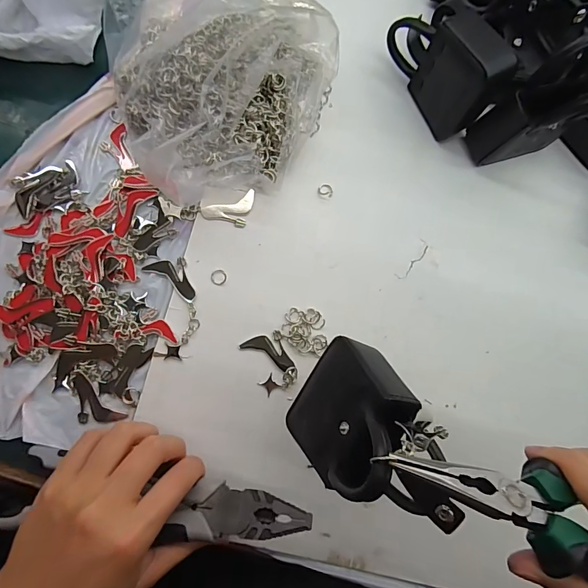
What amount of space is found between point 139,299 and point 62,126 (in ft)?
0.509

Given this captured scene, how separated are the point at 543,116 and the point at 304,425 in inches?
11.23

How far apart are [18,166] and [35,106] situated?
6.0 centimetres

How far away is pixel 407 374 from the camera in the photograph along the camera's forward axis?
1.052ft

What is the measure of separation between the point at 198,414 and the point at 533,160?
1.231ft

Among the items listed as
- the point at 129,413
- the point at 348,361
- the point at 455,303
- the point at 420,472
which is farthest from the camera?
the point at 455,303

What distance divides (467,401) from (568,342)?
0.106 meters

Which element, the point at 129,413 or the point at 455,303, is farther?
the point at 455,303

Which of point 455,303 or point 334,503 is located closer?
point 334,503

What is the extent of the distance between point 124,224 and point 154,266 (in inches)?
1.59

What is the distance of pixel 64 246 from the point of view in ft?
0.950

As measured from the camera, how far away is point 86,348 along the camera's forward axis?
0.280m

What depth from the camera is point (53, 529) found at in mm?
205

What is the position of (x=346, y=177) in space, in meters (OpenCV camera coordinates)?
(0.045, -0.101, 0.334)

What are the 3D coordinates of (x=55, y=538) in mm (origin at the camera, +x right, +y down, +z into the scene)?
(-131, 134, 202)

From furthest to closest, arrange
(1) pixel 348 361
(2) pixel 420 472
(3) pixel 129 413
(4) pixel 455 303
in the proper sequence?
(4) pixel 455 303, (3) pixel 129 413, (1) pixel 348 361, (2) pixel 420 472

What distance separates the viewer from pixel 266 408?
0.299 meters

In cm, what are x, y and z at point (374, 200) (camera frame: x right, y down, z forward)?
(7.0, -8.2, 33.5)

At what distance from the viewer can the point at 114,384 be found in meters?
0.282

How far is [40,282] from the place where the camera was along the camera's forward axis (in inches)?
11.17

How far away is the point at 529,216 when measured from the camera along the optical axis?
0.364 m

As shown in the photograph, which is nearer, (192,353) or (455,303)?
(192,353)

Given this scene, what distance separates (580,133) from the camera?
357mm
